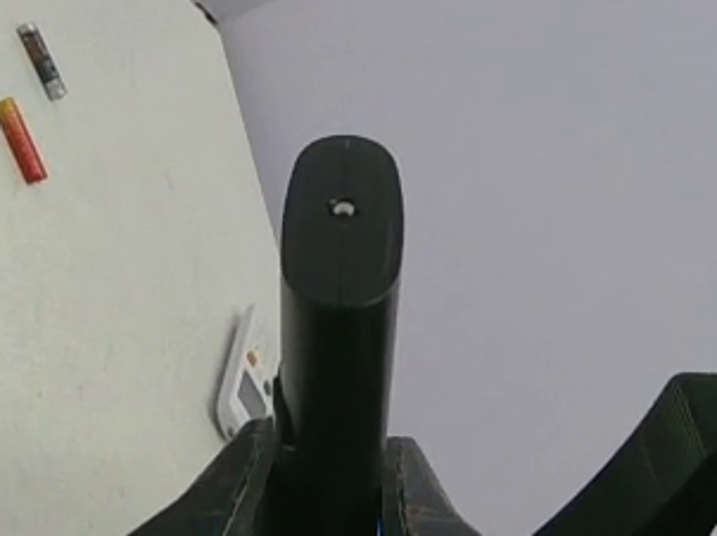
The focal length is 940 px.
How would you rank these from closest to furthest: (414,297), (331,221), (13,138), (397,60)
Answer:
(331,221) → (13,138) → (414,297) → (397,60)

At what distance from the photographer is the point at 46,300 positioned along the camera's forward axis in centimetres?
46.0

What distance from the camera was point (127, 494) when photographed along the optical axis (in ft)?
1.528

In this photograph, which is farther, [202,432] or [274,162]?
[274,162]

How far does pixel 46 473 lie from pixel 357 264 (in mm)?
346

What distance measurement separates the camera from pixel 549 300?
865 millimetres

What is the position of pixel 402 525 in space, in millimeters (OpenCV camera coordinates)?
(5, 28, 99)

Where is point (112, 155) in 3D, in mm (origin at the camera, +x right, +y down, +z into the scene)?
(-157, -71, 605)

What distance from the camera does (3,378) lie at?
1.315ft

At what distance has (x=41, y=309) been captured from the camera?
452mm

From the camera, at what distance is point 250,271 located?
0.805 m

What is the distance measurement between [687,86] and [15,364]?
2.240 feet

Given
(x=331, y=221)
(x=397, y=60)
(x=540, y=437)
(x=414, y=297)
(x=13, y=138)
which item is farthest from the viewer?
(x=397, y=60)

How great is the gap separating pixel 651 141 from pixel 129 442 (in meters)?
0.588

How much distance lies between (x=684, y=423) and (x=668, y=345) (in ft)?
2.273

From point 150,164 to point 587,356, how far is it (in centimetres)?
42.5

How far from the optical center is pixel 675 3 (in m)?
0.895

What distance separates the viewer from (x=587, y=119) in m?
0.894

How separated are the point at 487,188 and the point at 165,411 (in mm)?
461

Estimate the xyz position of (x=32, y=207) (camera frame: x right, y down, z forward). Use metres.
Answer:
(-0.166, -0.030, 0.477)

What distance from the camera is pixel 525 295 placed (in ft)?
2.861

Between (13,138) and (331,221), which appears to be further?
(13,138)

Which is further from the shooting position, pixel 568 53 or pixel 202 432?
pixel 568 53
